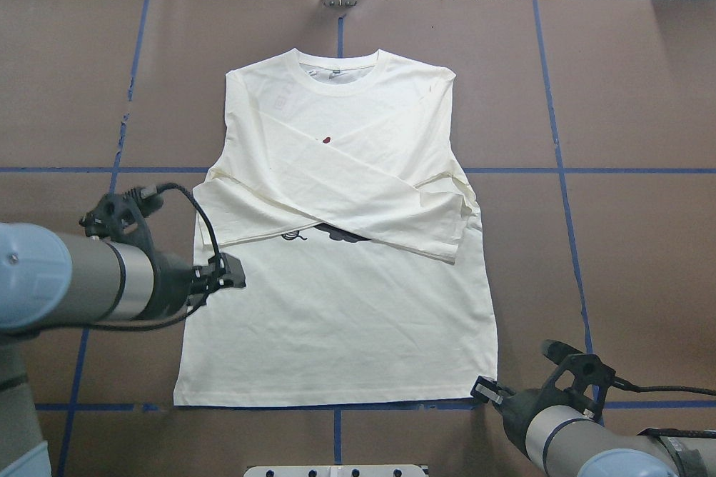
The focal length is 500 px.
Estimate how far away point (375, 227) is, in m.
0.845
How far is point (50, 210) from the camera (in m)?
0.862
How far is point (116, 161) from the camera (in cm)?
90.0
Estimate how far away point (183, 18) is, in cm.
102.0
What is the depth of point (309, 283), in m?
0.821
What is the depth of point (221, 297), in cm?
81.5
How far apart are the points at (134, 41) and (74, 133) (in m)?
0.223
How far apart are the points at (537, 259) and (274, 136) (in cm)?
51.4
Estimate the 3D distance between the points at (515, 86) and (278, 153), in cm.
47.9
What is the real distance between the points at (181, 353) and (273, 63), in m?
0.565
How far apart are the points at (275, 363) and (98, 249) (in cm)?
40.4
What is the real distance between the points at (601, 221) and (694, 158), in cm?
23.1
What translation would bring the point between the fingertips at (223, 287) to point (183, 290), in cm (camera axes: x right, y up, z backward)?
-0.7, 1.3, 13.9
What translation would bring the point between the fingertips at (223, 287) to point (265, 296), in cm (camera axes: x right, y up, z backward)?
3.3, -3.1, -13.9
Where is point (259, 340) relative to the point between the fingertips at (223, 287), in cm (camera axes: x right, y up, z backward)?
2.7, -9.7, -11.4
